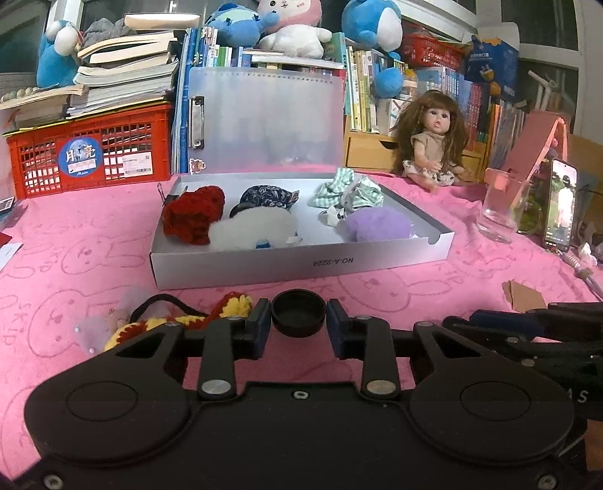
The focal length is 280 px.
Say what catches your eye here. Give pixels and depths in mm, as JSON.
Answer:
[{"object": "pink tablecloth", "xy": [94, 264], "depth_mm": 226}, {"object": "white box", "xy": [301, 259], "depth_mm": 232}]

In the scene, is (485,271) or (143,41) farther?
(143,41)

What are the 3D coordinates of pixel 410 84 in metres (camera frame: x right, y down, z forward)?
(0.280, -0.390, 0.601)

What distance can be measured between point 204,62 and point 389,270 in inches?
18.81

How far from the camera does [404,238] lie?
282mm

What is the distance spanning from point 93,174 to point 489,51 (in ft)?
3.737

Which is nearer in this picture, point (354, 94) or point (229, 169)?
point (229, 169)

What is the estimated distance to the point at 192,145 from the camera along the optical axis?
0.463 m

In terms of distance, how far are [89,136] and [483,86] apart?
1067 mm

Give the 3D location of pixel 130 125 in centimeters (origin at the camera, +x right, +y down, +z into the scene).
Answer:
(-31.0, -20.5, 41.4)

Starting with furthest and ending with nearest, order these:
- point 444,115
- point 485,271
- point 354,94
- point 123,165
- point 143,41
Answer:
point 354,94
point 444,115
point 123,165
point 143,41
point 485,271

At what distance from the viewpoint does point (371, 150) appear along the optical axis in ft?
2.047

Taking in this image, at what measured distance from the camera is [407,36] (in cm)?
61.1

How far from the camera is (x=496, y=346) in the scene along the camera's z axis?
0.123 metres

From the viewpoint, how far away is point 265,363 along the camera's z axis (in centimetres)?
16.1

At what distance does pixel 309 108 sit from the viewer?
21.14 inches

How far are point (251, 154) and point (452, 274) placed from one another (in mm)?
419

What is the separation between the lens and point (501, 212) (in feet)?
1.262
